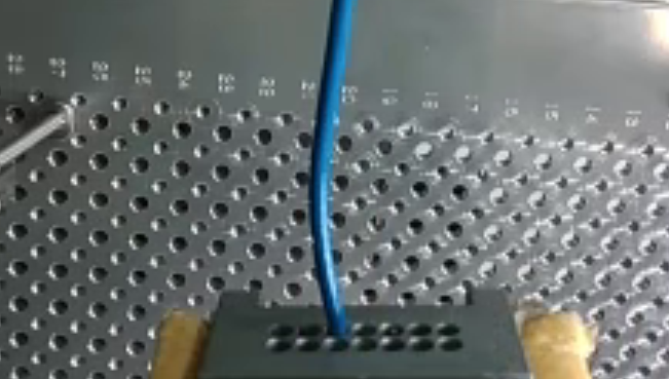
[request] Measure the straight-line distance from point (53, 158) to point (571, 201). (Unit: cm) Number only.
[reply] 26.0
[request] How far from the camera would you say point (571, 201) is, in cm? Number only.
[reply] 46.7
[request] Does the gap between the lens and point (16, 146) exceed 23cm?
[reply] yes
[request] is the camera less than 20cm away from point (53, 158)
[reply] no
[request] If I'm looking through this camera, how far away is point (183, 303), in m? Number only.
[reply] 0.484
